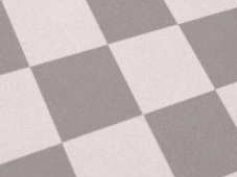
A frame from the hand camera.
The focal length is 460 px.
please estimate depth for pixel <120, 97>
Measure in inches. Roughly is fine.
8 inches
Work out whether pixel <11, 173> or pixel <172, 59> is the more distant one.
Pixel <172, 59>
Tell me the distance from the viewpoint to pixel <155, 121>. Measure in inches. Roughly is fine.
8 inches
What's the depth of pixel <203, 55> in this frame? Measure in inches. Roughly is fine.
8 inches
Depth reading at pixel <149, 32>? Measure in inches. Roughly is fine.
8 inches
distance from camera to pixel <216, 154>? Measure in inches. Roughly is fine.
7 inches
